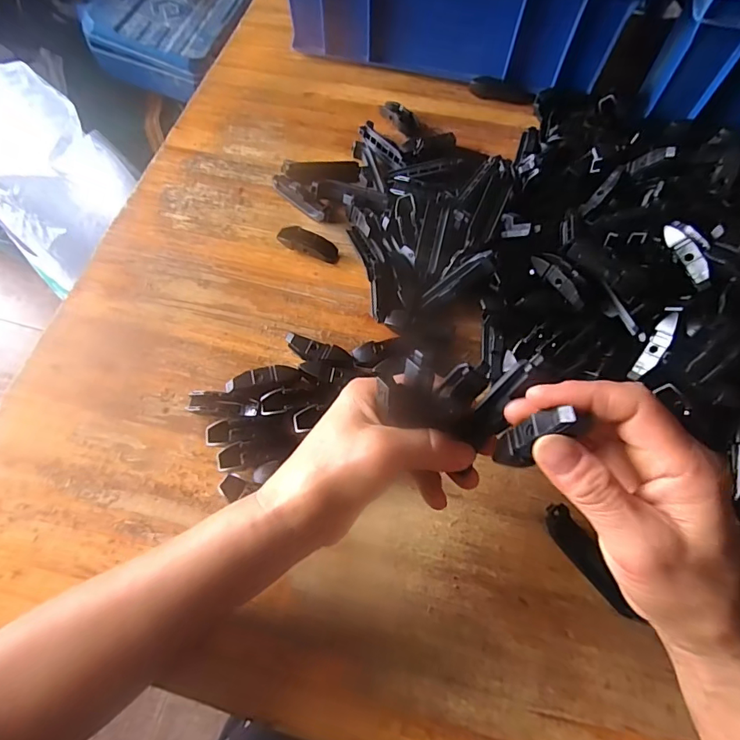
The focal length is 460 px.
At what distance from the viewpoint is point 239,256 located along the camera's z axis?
39.1 cm

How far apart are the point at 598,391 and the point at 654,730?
20.3cm

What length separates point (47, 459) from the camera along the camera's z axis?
320 millimetres

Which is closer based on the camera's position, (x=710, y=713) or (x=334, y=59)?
(x=710, y=713)

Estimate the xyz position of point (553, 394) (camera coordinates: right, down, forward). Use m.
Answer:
(0.080, 0.010, 0.208)

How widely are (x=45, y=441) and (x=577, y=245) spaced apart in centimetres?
39.8

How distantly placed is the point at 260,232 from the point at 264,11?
35.9 cm

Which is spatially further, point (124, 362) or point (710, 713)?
point (124, 362)

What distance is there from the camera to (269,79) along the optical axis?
0.49 m

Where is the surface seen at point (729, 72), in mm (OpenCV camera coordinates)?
(302, -251, 390)

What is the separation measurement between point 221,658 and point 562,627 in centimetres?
19.8

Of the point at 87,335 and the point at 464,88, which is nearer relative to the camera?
the point at 87,335

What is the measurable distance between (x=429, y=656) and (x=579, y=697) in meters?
0.08

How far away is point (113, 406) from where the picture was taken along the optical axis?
1.103 feet

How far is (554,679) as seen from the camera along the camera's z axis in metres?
0.27

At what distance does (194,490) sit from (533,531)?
22.4 cm

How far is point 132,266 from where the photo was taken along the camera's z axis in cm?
38.8

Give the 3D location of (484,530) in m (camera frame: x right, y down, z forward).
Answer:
(0.074, 0.103, 0.309)

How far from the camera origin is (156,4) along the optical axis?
101.8 centimetres

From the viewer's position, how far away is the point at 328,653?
277 mm

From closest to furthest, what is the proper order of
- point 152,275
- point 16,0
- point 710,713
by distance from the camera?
1. point 710,713
2. point 152,275
3. point 16,0

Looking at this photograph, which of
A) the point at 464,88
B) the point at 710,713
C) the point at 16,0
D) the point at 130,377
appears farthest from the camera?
the point at 16,0

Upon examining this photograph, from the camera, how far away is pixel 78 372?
1.133 ft
